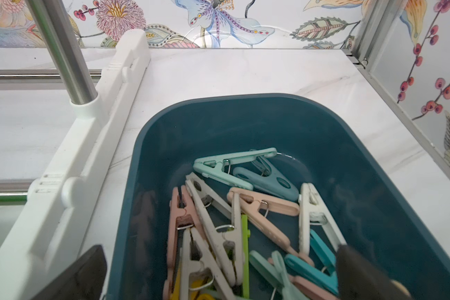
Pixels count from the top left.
1. To reach the dark teal bin at column 362, row 151, does the clothespins at column 237, row 246 need to go left or right, judging by the image?
Right
2. Which way, up or down in the image, would the dark teal bin at column 362, row 151 have to slide to end up at the clothespins at column 237, row 246?
Down
3. Would moving the gripper ahead by 0.097 metres carry its fingertips past the clothespins at column 237, row 246?
Yep
